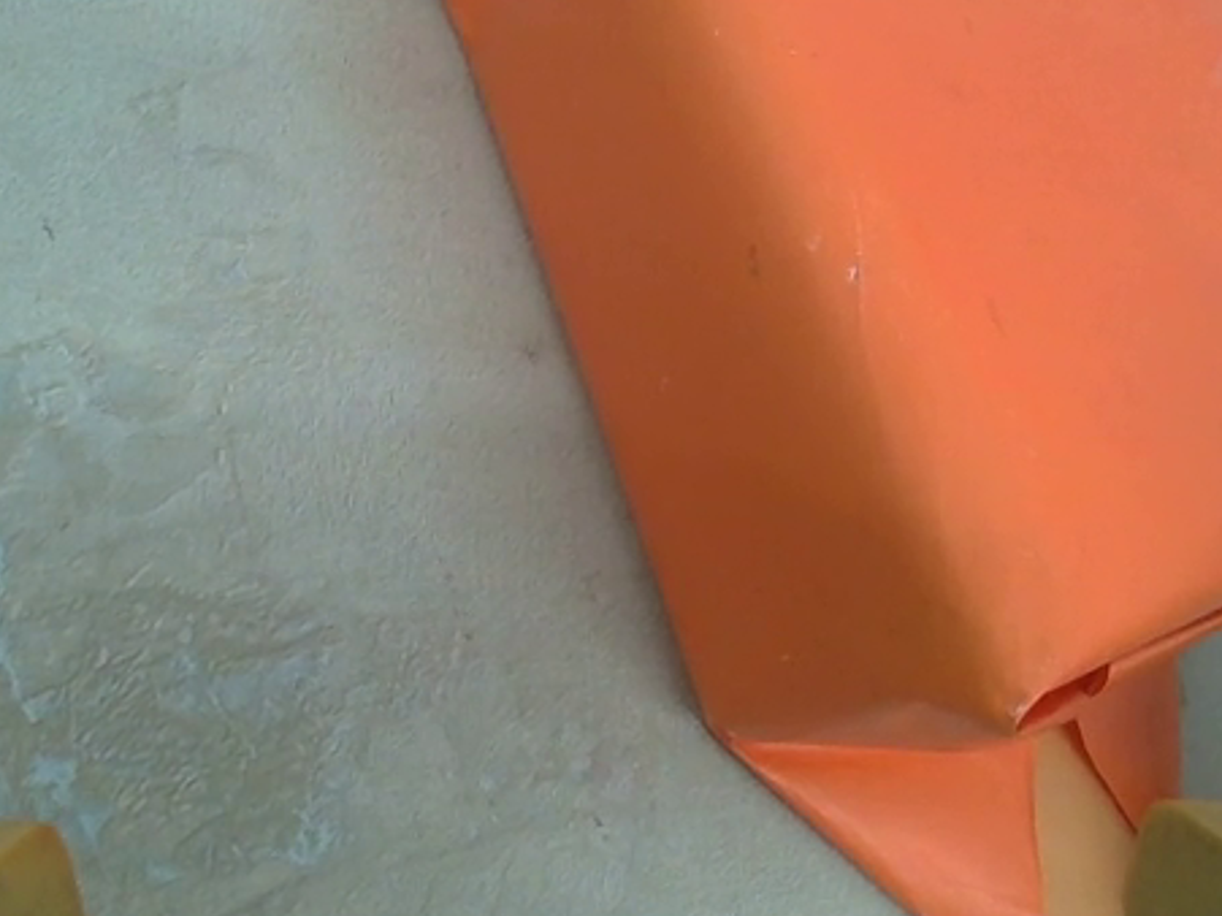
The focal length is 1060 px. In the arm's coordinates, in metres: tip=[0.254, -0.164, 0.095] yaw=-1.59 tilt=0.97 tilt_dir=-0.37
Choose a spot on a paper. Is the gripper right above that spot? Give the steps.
Paper: pixel (944, 264)
Going straight down, the gripper lands at: (354, 895)
Offset right in the picture ≈ 0.059 m
Offset up in the picture ≈ 0.084 m
Picture right, in the arm's axes = (cos(yaw), sin(yaw)) = (cos(-1.59), sin(-1.59)) = (-0.019, -1.000)
Picture up, in the arm's axes = (-sin(yaw), cos(yaw)) = (1.000, -0.019)
Move = offset right · picture right + offset up · picture up = 0.059 · (-0.019, -1.000) + 0.084 · (1.000, -0.019) = (0.083, -0.061) m
Target = tip + move = (0.254, -0.164) + (0.083, -0.061) = (0.337, -0.225) m
Distance to move = √(0.083² + (-0.061)²) = 0.103 m
Lined up (within 0.02 m)? 0.103 ≥ 0.02, so no
